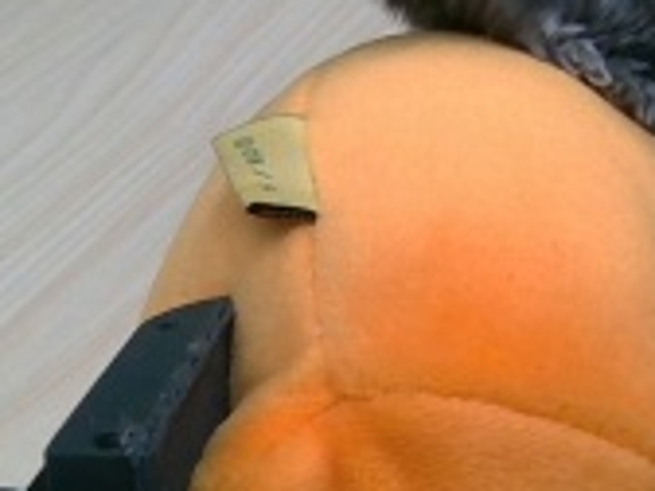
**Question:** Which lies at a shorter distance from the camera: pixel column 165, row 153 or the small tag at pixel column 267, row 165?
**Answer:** the small tag at pixel column 267, row 165

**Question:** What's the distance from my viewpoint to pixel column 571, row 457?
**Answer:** 2.9 inches

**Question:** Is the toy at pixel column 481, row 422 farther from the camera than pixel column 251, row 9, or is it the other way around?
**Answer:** pixel column 251, row 9

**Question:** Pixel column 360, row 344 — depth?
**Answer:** 3.1 inches

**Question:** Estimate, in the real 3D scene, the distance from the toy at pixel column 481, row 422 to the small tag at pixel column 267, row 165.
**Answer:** 1.5 inches

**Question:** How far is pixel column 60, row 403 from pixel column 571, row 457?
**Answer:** 7.1 inches

